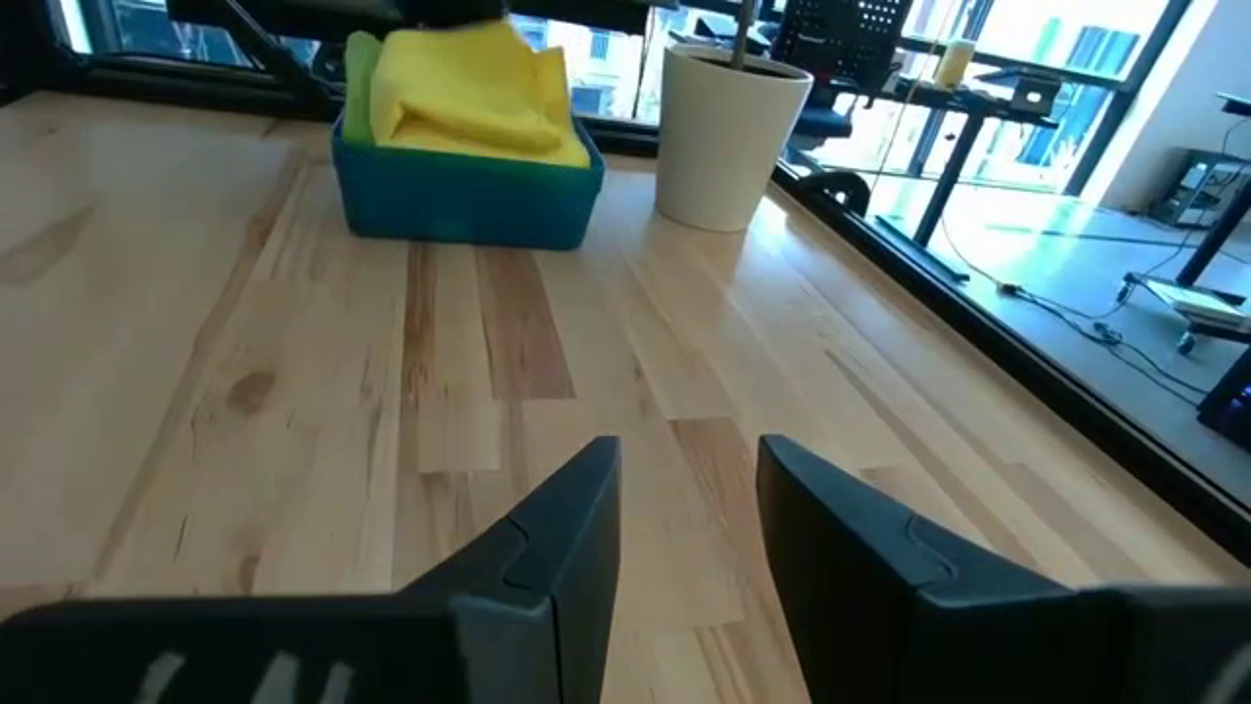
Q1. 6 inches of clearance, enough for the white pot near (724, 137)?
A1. Yes.

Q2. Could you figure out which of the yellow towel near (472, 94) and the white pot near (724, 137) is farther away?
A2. The white pot.

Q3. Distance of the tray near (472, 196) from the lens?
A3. Approx. 17.0 inches.

